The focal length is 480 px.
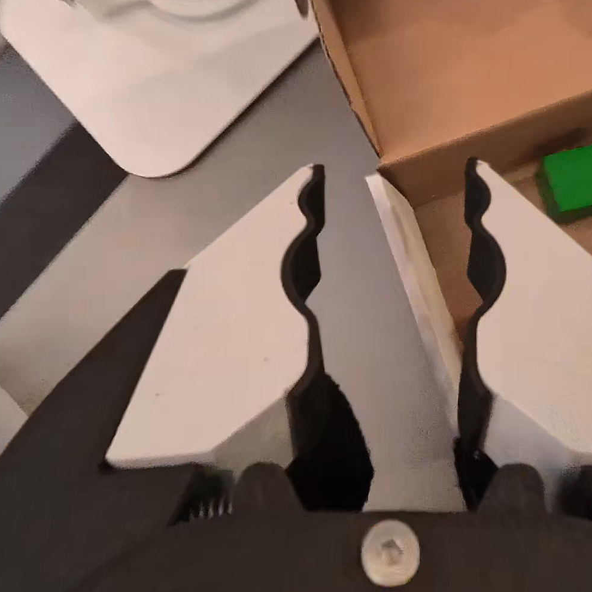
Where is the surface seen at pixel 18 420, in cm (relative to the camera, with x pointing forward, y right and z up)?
(26.3, -12.0, -5.2)

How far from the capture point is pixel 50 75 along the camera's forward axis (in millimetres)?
278

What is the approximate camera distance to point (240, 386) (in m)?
0.08

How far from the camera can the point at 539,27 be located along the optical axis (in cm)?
15.1

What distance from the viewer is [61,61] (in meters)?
0.28

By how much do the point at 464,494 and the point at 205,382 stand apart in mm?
162

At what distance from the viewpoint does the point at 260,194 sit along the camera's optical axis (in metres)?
0.24

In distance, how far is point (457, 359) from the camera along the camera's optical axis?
17.1cm

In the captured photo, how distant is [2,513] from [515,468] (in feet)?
0.20

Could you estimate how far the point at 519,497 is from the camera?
57 mm

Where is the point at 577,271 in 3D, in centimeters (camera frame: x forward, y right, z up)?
(8.3, 5.3, 0.4)

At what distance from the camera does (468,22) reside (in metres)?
0.16

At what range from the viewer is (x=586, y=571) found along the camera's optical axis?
1.88 inches

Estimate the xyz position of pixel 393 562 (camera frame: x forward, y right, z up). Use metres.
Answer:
(0.056, 0.011, -0.028)
